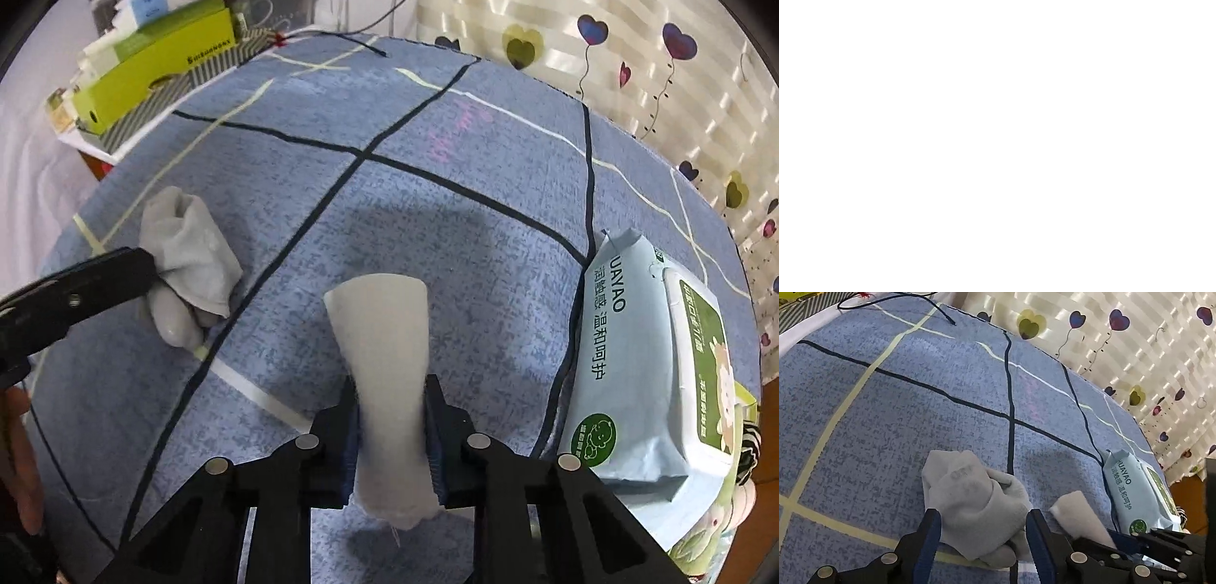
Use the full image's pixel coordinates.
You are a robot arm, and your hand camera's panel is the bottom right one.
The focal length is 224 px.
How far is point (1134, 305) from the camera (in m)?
0.397
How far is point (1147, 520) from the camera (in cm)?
21.3
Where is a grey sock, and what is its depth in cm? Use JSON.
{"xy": [973, 501], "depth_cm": 12.4}
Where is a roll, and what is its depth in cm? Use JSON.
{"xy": [1079, 518], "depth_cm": 19.3}
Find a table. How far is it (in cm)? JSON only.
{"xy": [837, 450], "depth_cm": 13.9}
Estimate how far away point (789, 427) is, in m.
0.126
